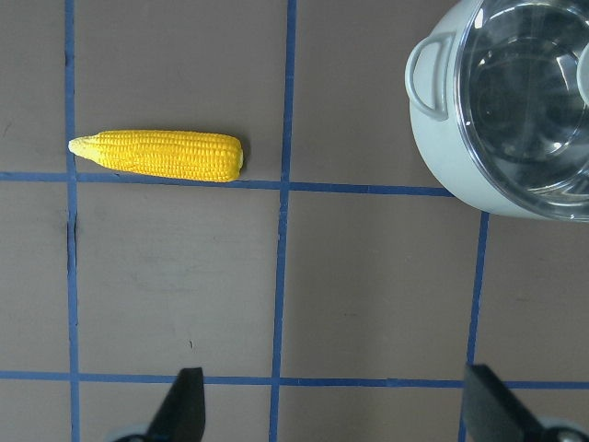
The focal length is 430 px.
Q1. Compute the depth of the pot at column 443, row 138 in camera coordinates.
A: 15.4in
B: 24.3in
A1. A: 15.4in

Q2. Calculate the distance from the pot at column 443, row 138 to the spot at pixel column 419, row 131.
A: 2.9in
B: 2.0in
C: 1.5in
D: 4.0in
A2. B: 2.0in

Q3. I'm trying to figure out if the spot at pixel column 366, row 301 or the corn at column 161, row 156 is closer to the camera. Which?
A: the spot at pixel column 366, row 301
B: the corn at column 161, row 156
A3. B: the corn at column 161, row 156

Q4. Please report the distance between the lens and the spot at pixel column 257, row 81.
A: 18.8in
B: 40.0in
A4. A: 18.8in

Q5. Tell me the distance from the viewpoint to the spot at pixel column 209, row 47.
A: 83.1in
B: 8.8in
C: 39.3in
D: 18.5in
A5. D: 18.5in

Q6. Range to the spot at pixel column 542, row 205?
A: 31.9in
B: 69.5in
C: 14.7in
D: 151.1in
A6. C: 14.7in

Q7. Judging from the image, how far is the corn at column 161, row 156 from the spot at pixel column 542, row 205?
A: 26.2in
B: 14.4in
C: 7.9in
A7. B: 14.4in

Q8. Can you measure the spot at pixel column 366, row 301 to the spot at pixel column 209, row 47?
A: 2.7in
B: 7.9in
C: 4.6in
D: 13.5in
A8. D: 13.5in

